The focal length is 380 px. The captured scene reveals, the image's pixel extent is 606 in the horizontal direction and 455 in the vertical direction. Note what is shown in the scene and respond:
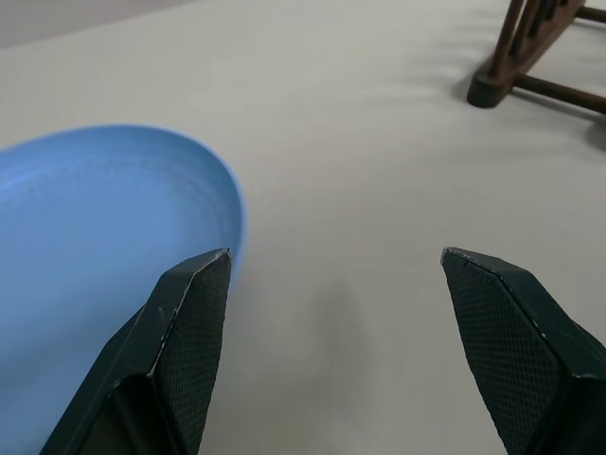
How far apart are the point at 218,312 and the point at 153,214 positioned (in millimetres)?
129

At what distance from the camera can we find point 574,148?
0.752ft

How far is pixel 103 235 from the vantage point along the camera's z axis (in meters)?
0.195

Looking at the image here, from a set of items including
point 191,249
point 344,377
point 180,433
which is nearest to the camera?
point 180,433

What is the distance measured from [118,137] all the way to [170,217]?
8.1 centimetres

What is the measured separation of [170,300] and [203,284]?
0.012 metres

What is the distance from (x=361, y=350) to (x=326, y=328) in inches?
0.67

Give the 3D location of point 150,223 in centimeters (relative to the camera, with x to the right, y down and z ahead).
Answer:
(-8.1, -0.3, 19.6)

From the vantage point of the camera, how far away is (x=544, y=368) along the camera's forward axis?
2.41 inches

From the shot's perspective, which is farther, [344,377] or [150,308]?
[344,377]

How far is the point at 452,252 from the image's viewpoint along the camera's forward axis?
3.89 inches

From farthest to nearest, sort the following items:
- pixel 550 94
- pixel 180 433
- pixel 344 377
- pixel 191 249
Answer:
pixel 550 94, pixel 191 249, pixel 344 377, pixel 180 433

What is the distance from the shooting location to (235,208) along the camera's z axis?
0.190 m

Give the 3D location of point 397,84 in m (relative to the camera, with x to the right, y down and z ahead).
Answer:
(0.071, -0.109, 0.282)

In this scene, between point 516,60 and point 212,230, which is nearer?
point 212,230

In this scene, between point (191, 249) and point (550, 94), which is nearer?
point (191, 249)

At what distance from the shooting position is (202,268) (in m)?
0.081

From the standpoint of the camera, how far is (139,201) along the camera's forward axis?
8.18 inches

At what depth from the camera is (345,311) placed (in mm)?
158

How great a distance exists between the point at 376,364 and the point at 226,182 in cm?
12.0

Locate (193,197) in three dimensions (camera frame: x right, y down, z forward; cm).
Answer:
(-6.0, -1.7, 20.3)

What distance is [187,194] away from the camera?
20.6cm

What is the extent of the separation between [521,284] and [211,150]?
0.597ft
